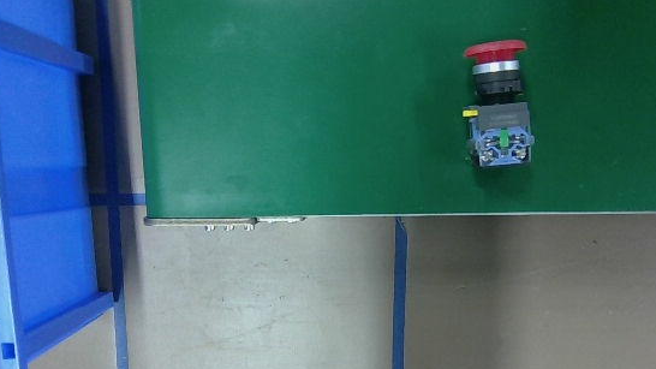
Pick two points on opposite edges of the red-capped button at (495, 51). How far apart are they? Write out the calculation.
Real span ≈ 4.0 cm
Edge pixels: (464, 55), (525, 48)
Apparent span = sqrt((525 - 464)^2 + (55 - 48)^2) = 61 px
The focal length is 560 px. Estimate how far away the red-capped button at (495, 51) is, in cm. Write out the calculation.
Depth = focal length * real span / apparent span = 560 * 4.0 / 61 = 36.7 cm
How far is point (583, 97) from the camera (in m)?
0.38
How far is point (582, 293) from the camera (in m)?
0.47
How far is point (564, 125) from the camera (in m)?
0.38
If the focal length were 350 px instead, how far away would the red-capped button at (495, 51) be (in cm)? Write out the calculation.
Depth = focal length * real span / apparent span = 350 * 4.0 / 61 = 23.0 cm
